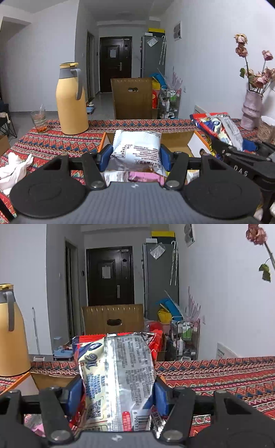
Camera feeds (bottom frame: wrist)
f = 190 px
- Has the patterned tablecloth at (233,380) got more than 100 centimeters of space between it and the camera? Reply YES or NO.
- NO
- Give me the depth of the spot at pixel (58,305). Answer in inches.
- 118.0 inches
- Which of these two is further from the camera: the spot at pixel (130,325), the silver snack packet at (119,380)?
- The spot at pixel (130,325)
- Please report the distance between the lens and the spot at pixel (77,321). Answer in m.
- 3.939 meters
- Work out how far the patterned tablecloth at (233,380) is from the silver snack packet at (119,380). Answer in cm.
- 50.6 centimeters
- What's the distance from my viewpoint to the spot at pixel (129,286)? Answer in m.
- 4.719 meters
